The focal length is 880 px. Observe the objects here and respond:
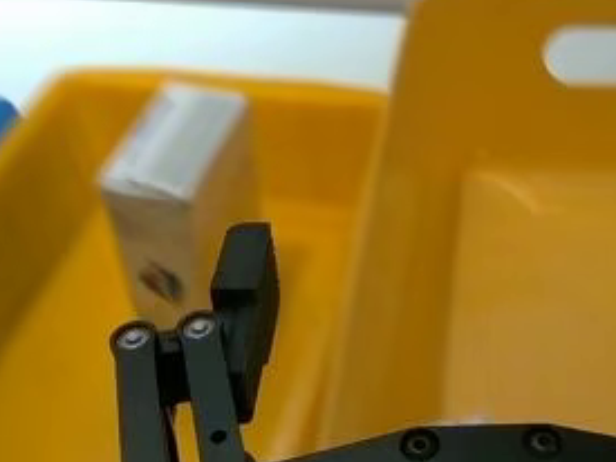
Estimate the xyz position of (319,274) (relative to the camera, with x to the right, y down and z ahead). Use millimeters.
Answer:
(6, 20, 414)

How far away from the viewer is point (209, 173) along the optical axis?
330mm

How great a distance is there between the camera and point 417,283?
14.82 inches

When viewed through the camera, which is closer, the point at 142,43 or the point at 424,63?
the point at 424,63

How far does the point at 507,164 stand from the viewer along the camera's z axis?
1.442 ft

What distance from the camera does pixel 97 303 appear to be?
0.423m

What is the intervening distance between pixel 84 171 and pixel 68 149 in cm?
1.7

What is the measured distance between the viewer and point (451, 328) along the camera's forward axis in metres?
0.386

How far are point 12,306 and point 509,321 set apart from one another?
22.2 centimetres

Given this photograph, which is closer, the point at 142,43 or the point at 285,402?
the point at 285,402

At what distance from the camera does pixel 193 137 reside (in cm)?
33.3

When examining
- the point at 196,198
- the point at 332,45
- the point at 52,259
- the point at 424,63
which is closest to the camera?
the point at 196,198

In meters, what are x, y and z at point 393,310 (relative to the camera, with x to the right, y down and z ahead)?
(0.031, 0.028, 0.321)

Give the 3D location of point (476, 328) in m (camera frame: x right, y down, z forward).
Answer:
(0.074, 0.042, 0.384)

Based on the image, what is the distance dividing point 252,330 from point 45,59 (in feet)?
1.463

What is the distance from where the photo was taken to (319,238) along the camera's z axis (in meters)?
0.427

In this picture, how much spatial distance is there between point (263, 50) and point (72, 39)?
0.129 metres

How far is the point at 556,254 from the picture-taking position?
40.5 centimetres

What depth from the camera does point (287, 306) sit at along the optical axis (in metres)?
0.404

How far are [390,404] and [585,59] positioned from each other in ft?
0.870

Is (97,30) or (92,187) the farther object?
(97,30)

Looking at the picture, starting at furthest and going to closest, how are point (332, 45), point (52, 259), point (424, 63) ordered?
point (332, 45), point (52, 259), point (424, 63)

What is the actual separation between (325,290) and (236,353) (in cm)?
25.0
